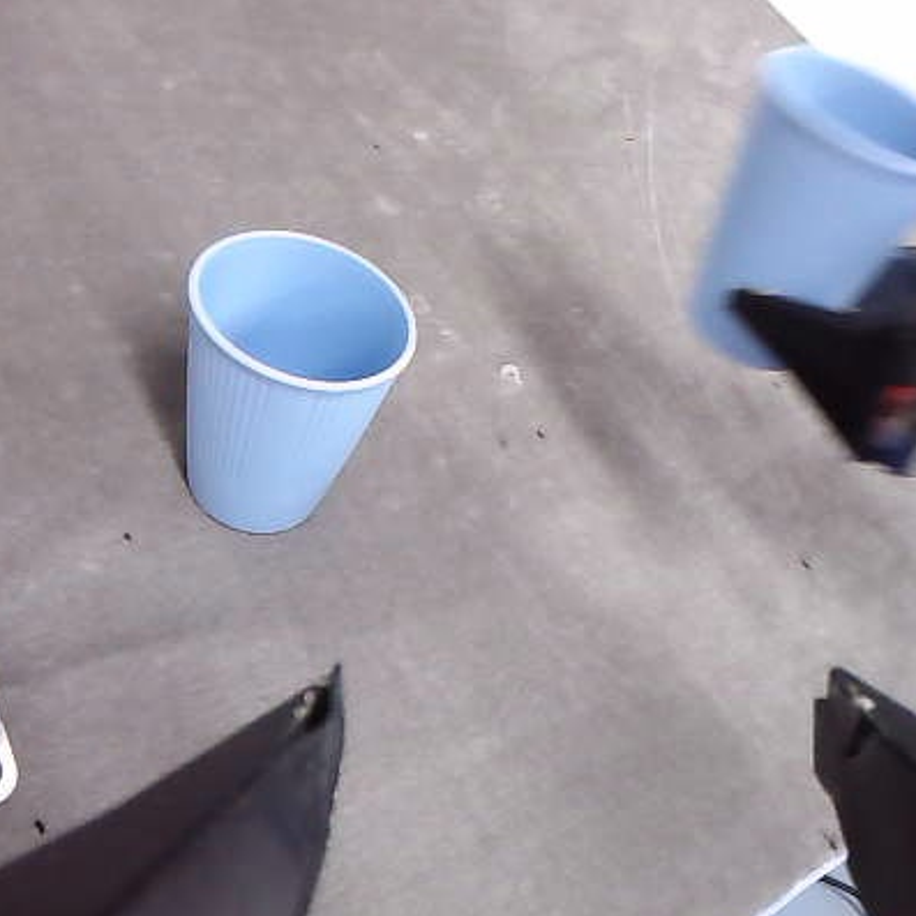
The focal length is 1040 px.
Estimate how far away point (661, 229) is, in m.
0.74
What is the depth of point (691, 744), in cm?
47.2
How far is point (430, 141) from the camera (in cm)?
68.5
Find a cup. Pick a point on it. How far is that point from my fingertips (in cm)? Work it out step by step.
Where the fingertips would meet: pixel (581, 709), depth ~ 13.3 cm
Cup: pixel (301, 340), depth ~ 44.5 cm
Forward = object depth - fingertip depth = 44.5 - 13.3 = 31.2 cm
Right of the fingertips ~ -11.9 cm
Down from the fingertips ~ -9.4 cm
Total distance = sqrt(forward**2 + right**2 + down**2) = sqrt(31.2**2 + (-11.9)**2 + (-9.4)**2) = 34.7 cm
